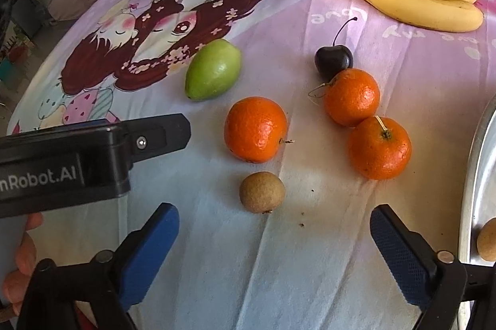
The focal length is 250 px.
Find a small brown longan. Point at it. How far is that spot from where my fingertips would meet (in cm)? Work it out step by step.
Where the fingertips would meet: at (274, 202), depth ≈ 12.9 cm
Small brown longan: at (261, 191), depth ≈ 12.8 cm
Forward = object depth − fingertip depth = 12.8 − 12.9 = -0.1 cm
Right of the fingertips ≈ -0.7 cm
Down from the fingertips ≈ -0.6 cm
Straight-line distance = √(forward² + right² + down²) = √((-0.1)² + (-0.7)² + (-0.6)²) = 0.9 cm
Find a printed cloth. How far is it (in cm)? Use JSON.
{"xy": [308, 292], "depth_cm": 11.2}
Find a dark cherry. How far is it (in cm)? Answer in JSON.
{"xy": [333, 61], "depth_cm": 16.0}
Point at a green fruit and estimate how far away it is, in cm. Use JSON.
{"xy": [213, 69], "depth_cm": 16.9}
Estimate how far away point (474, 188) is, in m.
0.093
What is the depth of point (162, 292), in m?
0.123
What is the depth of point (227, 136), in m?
0.143
